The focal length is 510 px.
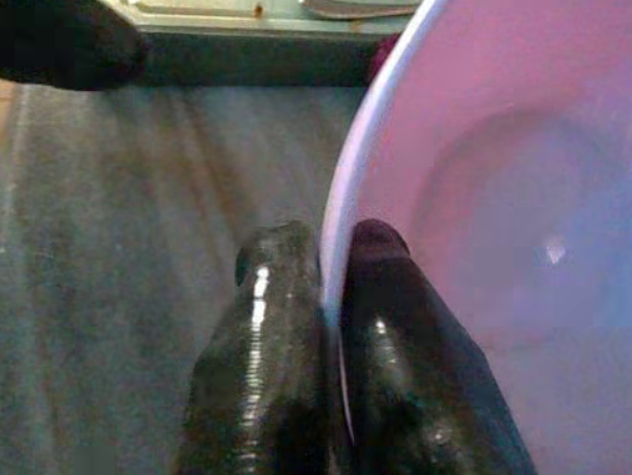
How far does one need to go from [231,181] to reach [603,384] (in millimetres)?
127

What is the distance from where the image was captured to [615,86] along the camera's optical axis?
0.125 metres

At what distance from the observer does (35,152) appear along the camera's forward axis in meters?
0.171

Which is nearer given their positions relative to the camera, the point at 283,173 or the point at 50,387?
the point at 50,387

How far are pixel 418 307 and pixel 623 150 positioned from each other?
3.81 inches

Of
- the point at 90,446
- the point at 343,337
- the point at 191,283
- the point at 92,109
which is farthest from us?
the point at 92,109

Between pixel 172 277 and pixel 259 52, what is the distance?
96 millimetres

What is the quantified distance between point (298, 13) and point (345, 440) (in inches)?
7.26

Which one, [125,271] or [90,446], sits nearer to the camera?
[90,446]

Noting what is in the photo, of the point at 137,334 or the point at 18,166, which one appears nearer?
the point at 137,334

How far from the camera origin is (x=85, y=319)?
0.446 ft

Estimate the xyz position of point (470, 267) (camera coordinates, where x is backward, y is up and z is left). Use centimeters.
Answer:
(-12.7, -0.7, -3.9)

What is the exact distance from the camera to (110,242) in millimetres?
152

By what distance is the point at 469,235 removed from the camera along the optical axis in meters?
0.125

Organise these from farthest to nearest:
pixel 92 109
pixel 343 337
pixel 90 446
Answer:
pixel 92 109, pixel 90 446, pixel 343 337

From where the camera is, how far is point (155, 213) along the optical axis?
16.1cm

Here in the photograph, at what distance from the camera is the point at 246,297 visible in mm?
69

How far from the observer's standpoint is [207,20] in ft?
0.631

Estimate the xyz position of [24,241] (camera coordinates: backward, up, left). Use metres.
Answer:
(-0.149, -0.001, 0.087)

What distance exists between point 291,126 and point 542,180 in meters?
0.100

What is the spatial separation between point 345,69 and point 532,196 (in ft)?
0.341

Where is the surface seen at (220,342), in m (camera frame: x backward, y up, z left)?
(-0.065, -0.013, 0.012)

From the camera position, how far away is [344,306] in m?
0.071
